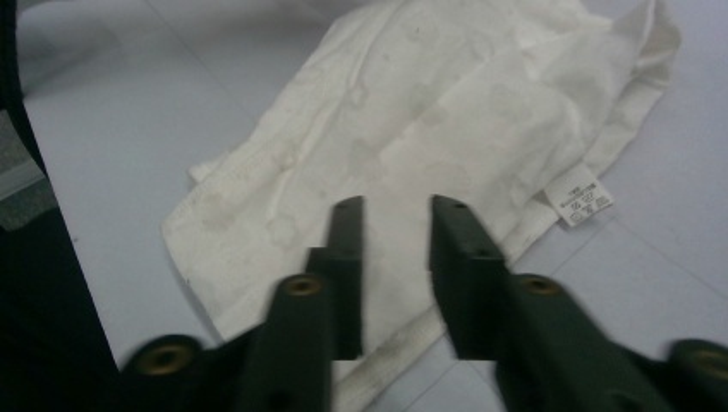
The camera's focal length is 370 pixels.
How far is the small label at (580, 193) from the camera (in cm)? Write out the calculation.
Real span ≈ 2.4 cm
Opposite edges: (556, 210), (599, 181)
Span in pixels = sqrt((599 - 556)^2 + (210 - 181)^2) = 52 px
Distance from the camera = focal length * real span / span in pixels = 370 * 2.4 / 52 = 17.1 cm
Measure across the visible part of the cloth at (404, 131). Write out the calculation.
Real span ≈ 14.4 cm
Opposite edges: (319, 46), (523, 250)
Span in pixels = sqrt((523 - 319)^2 + (250 - 46)^2) = 288 px
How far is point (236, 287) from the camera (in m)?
0.15
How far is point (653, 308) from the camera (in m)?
0.14
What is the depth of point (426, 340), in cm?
14.0
